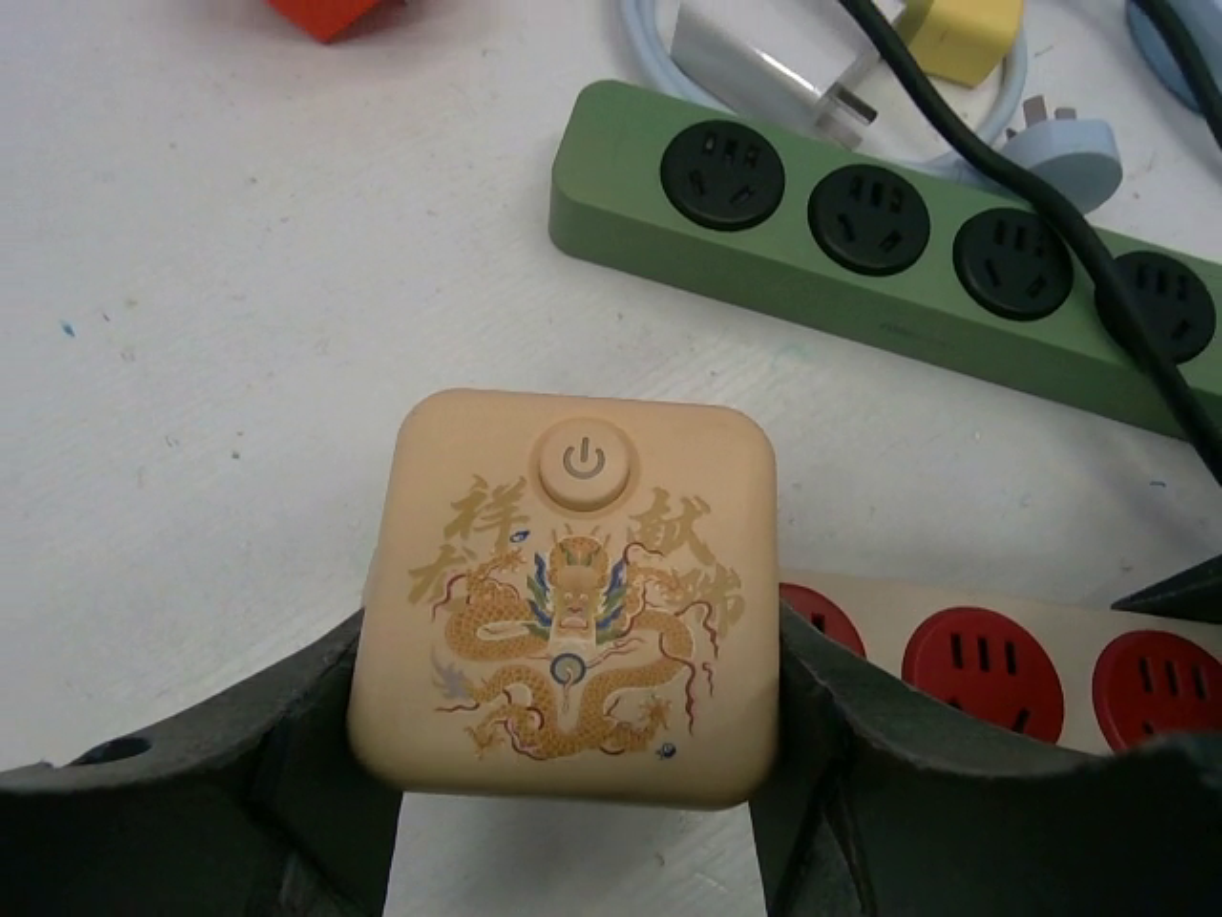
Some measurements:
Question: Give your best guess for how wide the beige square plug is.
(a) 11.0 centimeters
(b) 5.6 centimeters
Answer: (b)

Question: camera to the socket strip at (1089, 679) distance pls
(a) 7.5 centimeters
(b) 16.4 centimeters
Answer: (b)

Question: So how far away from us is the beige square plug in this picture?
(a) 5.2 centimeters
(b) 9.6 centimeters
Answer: (b)

